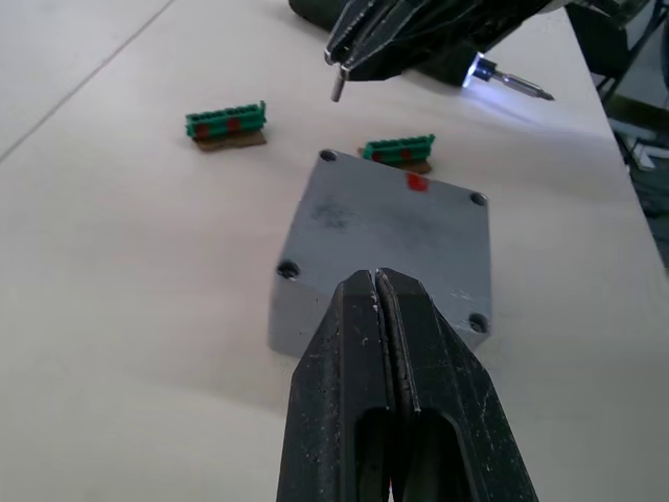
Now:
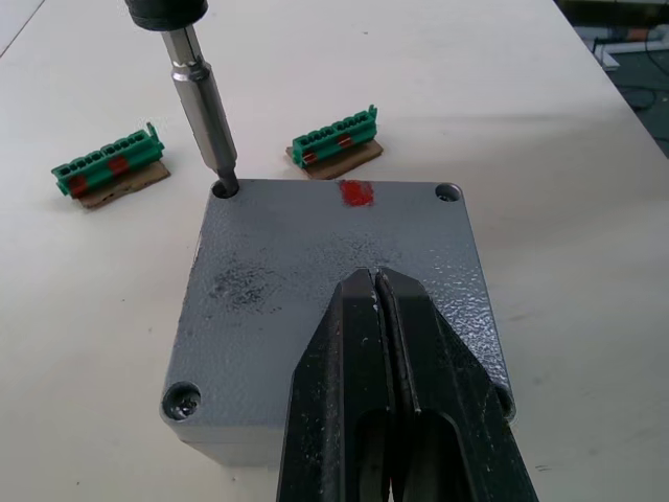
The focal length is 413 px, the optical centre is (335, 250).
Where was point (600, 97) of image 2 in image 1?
[612, 177]
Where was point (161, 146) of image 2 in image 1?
[264, 120]
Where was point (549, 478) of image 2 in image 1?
hidden
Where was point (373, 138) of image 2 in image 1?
[425, 159]
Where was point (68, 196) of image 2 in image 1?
[190, 137]
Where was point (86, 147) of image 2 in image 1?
[204, 107]
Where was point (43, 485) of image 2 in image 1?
[154, 319]
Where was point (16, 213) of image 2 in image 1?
[148, 140]
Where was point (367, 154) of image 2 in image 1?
[418, 169]
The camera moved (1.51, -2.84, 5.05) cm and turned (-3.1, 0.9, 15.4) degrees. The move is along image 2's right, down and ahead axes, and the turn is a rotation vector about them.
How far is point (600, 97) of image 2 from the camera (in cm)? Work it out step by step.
Match in image 1: (612, 177)
Lens distortion: small
Corrected for the turn = (612, 177) rotated by (3.1, -0.9, -15.4) degrees = (575, 84)
Shift in x = 575 − 600 = -25 px
Pixels from centre = 575 − 335 = 240 px
Depth = (focal length × move right − pixels from centre × move ahead) / shift = (413 × 1.51 − 240 × 5.05) / (-25) = (623.63 − 1212) / (-25) = -588.37 / (-25) = 23.5 cm
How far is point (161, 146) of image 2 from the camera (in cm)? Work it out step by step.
Match in image 1: (264, 120)
Lens distortion: small
Corrected for the turn = (264, 120) rotated by (3.1, -0.9, -15.4) degrees = (220, 120)
Shift in x = 220 − 161 = 59 px
Pixels from centre = 220 − 335 = -115 px
Depth = (focal length × move right − pixels from centre × move ahead) / shift = (413 × 1.51 − (-115) × 5.05) / 59 = (623.63 − (-580.75)) / 59 = 1204.38 / 59 = 20.4 cm
